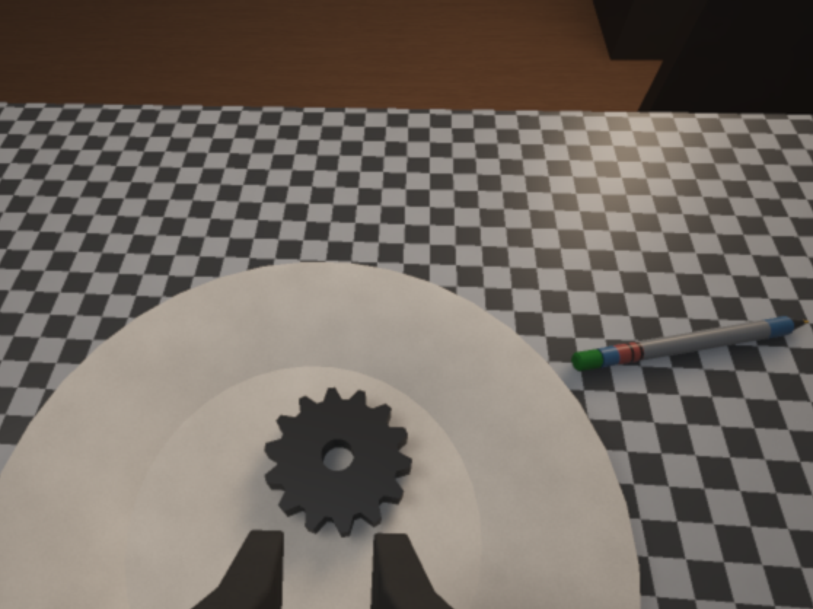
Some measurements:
forward TCP travel left to the plate at (190, 485): 77 mm
pre-approach TCP alignment for the pen at (685, 343): 149 mm right, 48 mm up
the spot at pixel (166, 608) lateral displacement relative to the gripper: 56 mm left
